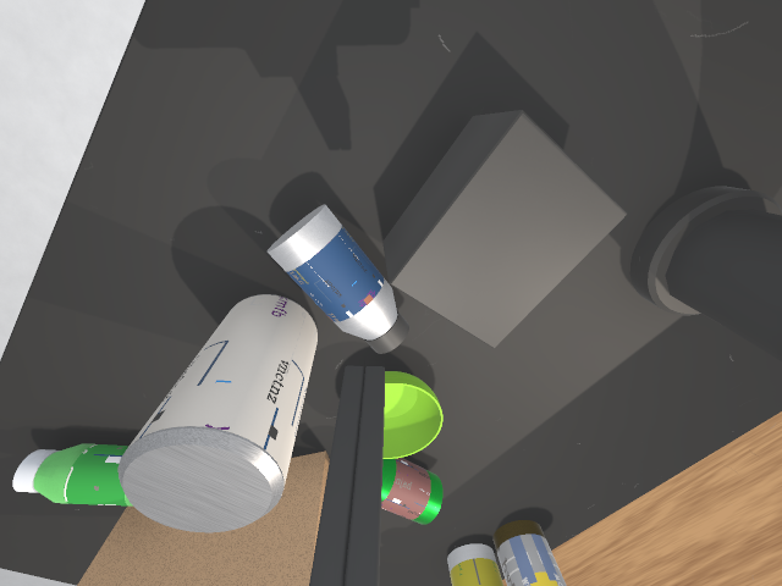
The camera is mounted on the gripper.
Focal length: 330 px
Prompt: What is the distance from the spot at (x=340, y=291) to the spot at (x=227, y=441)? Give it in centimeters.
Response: 9.0

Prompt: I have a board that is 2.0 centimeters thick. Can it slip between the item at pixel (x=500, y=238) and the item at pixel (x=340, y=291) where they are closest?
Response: no

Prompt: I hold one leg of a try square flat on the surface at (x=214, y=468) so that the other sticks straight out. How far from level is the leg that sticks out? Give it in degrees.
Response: 90

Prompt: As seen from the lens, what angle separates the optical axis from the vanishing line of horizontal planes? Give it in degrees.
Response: 63

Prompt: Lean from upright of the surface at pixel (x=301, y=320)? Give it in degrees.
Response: 0

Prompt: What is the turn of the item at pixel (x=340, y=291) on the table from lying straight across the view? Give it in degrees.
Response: 55

